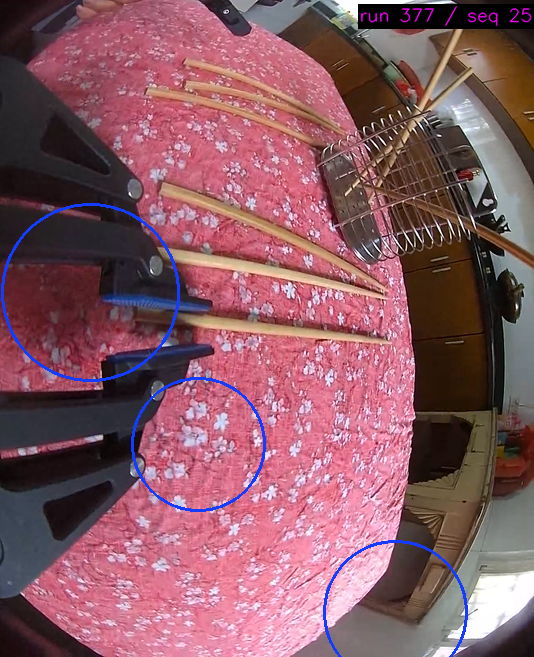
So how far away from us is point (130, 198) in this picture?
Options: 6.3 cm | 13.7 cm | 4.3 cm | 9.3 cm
6.3 cm
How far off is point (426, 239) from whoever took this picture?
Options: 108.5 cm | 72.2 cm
108.5 cm
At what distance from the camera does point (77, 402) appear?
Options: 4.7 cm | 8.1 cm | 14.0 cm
4.7 cm
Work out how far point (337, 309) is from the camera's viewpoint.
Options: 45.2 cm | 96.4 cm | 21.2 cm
21.2 cm
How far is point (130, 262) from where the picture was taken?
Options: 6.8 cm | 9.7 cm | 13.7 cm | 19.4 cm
6.8 cm
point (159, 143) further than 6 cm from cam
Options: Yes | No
Yes
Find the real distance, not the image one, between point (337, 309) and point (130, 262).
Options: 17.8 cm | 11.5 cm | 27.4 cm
17.8 cm
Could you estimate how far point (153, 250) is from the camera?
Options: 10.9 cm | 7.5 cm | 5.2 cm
7.5 cm
